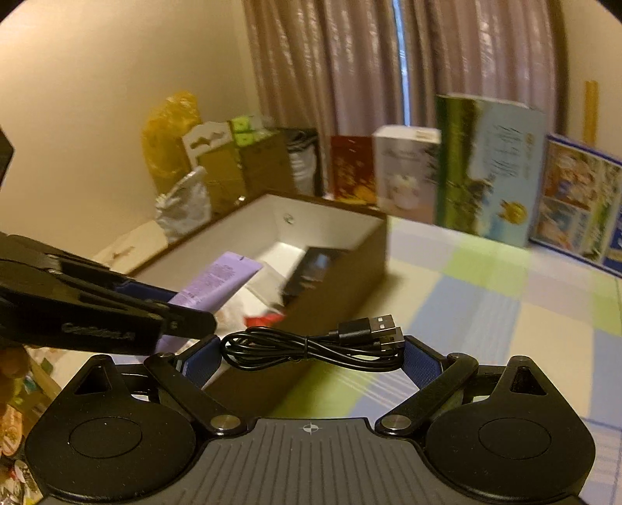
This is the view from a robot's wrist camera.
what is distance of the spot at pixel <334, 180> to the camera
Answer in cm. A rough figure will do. 64 cm
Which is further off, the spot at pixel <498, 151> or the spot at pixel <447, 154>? The spot at pixel <447, 154>
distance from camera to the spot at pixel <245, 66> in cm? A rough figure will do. 155 cm
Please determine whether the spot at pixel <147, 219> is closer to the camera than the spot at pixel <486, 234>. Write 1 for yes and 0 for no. 0
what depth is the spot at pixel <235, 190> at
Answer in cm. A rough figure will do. 117 cm
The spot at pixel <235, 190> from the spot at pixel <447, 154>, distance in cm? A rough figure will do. 92 cm
